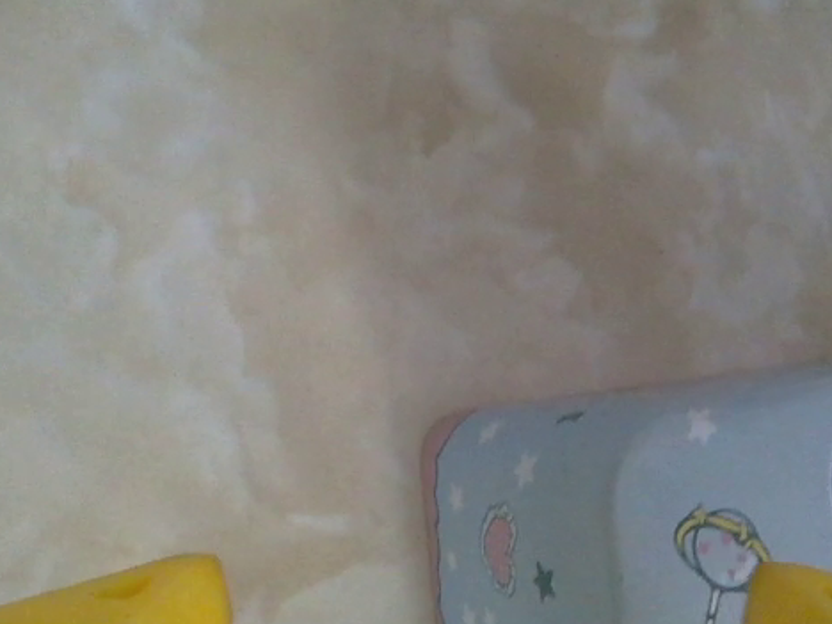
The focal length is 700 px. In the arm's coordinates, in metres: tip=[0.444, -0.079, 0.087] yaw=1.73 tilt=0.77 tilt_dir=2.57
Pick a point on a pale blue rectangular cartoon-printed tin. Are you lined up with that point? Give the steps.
Pale blue rectangular cartoon-printed tin: at (605, 525)
Spot straight below the gripper: (317, 513)
Error right in the picture ≈ 0.017 m
Error up in the picture ≈ 0.007 m
Picture right, in the arm's axes = (cos(yaw), sin(yaw)) = (cos(1.73), sin(1.73)) = (-0.159, 0.987)
Picture up, in the arm's axes = (-sin(yaw), cos(yaw)) = (-0.987, -0.159)
Move = error right * picture right + error up * picture up = 0.017 * (-0.159, 0.987) + 0.007 * (-0.987, -0.159) = (-0.010, 0.016) m
New position = tip + move = (0.444, -0.079) + (-0.010, 0.016) = (0.434, -0.063) m
Length of the move = sqrt((-0.010)^2 + 0.016^2) = 0.019 m
Lined up (within 0.02 m)? 0.019 < 0.02, so yes
